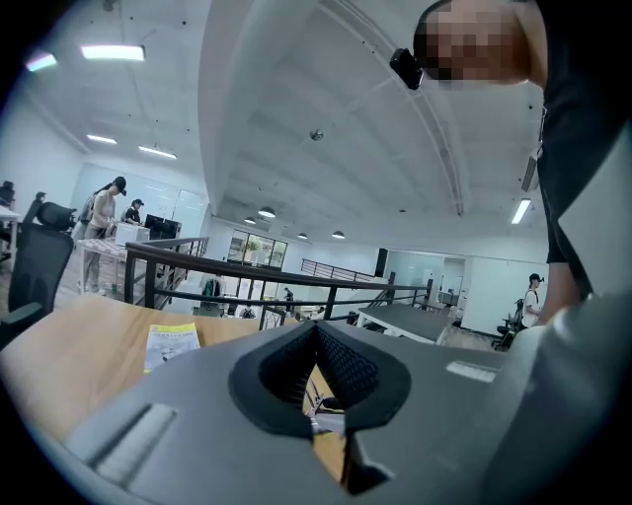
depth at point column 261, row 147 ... 323.3 centimeters.
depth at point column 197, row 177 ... 373.6 centimeters.
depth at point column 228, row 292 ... 719.4 centimeters.
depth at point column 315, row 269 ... 710.4 centimeters.
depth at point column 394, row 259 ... 635.7 centimeters.
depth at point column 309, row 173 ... 414.5 centimeters.
